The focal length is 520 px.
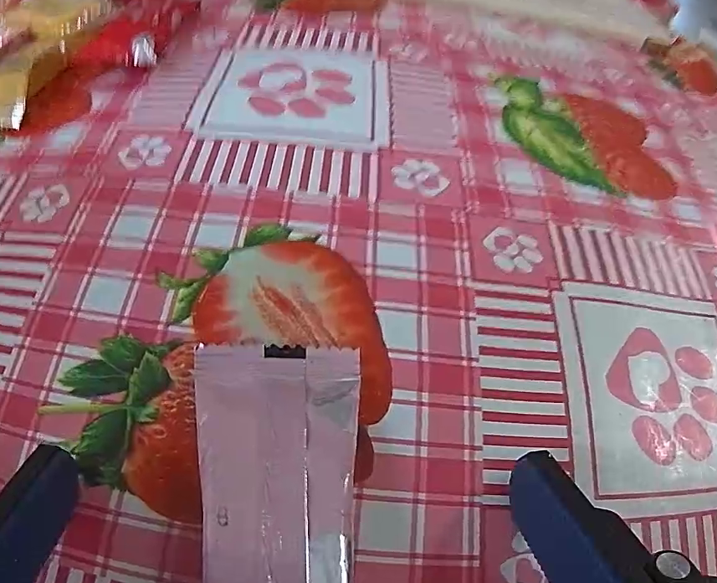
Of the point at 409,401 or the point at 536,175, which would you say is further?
the point at 536,175

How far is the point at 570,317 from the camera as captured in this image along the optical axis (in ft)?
0.478

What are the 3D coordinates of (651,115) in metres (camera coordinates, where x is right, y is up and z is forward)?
(0.156, 0.091, 0.229)

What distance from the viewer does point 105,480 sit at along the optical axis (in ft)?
0.338

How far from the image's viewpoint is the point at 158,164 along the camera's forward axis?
165 mm

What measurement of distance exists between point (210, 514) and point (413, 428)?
52 mm

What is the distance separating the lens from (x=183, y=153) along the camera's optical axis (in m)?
0.170

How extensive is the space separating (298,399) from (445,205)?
86 mm

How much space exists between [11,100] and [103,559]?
18.5cm

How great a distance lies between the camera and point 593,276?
0.156 meters

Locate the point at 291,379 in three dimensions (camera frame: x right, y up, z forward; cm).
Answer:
(-1.5, -2.0, 11.7)

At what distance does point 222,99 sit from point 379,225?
0.088 meters

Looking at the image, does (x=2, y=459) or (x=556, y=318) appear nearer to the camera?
(x=2, y=459)

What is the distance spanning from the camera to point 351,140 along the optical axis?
182mm

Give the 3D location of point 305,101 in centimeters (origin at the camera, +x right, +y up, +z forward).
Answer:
(-1.9, 7.5, 19.4)

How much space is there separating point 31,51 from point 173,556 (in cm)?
22.3

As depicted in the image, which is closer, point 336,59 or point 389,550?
point 389,550

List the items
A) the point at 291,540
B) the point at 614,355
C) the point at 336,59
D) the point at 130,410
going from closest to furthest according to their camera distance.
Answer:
the point at 291,540
the point at 130,410
the point at 614,355
the point at 336,59

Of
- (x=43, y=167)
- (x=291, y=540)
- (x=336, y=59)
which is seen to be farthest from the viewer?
(x=336, y=59)

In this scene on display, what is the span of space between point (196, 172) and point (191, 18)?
13.3 cm

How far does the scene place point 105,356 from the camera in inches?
4.79

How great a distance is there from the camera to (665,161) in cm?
20.4

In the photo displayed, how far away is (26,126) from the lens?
176mm
